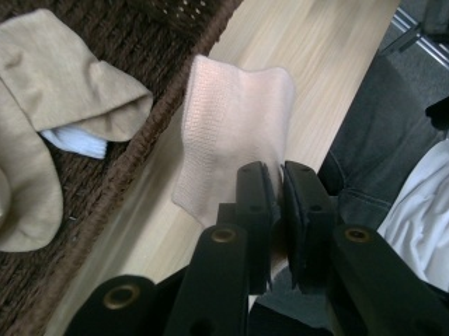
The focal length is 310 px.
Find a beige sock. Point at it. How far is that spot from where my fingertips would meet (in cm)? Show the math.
Where the fingertips would meet: at (270, 188), depth: about 11.4 cm
Beige sock: at (69, 88), depth: about 22.5 cm
Ahead = object depth - fingertip depth = 22.5 - 11.4 = 11.1 cm
Right of the fingertips: about -14.0 cm
Down from the fingertips: about -6.7 cm
Distance = sqrt(ahead^2 + right^2 + down^2) = sqrt(11.1^2 + (-14.0)^2 + (-6.7)^2) = 19.1 cm
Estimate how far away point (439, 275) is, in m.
0.347
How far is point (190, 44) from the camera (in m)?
0.280
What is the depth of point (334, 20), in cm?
34.8
